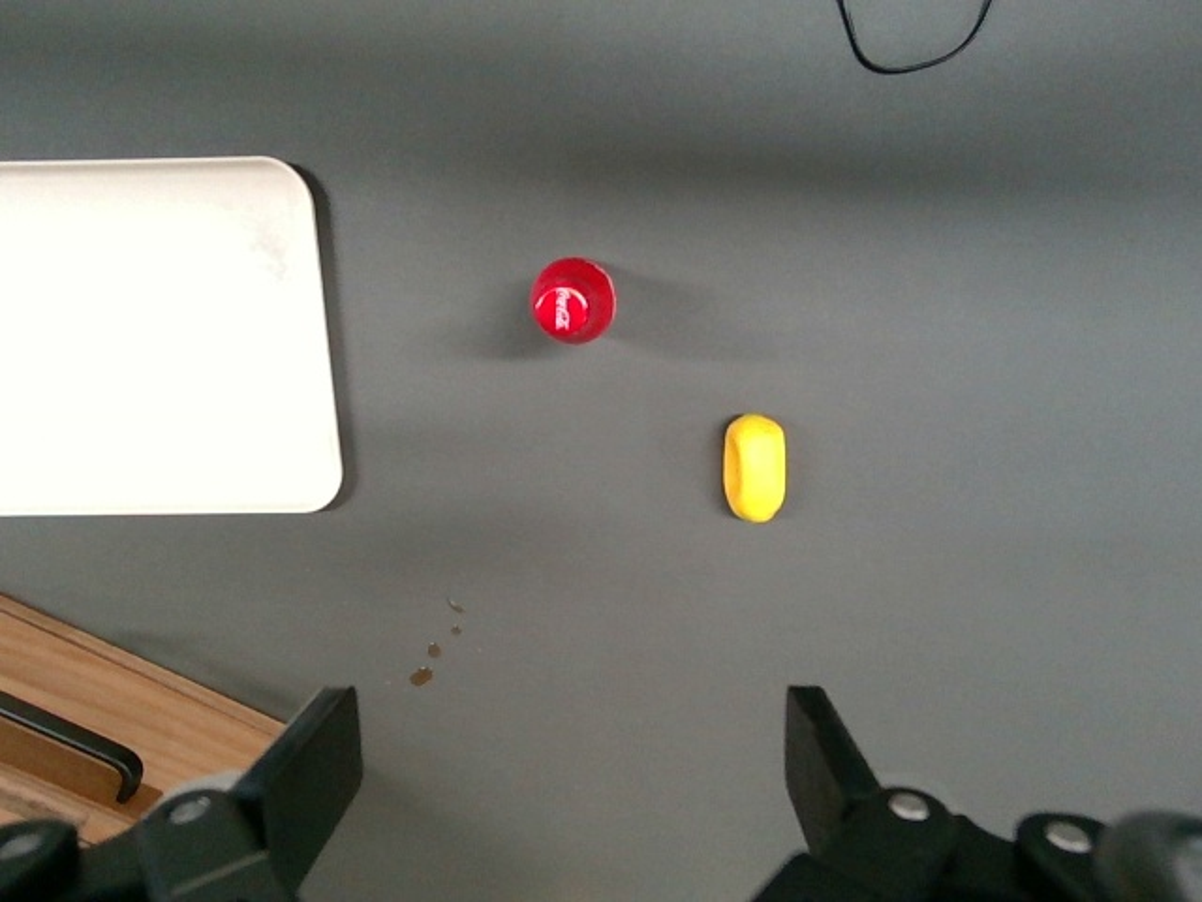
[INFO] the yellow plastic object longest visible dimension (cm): 8.0
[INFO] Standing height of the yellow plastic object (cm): 4.5
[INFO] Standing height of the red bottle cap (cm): 18.3
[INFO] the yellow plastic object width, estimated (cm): 4.5
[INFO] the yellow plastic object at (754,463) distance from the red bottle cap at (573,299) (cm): 21.8
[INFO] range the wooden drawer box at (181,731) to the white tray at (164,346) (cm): 30.2
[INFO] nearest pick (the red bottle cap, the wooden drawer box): red bottle cap
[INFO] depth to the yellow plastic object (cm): 52.2
